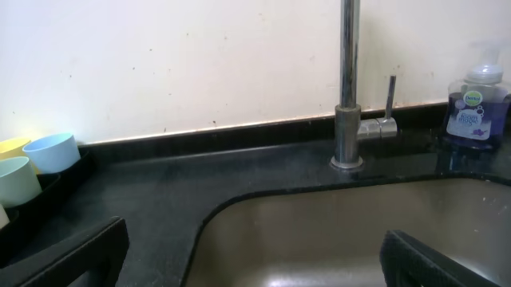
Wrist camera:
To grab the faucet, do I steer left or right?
Right.

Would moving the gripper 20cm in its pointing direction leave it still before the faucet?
Yes.

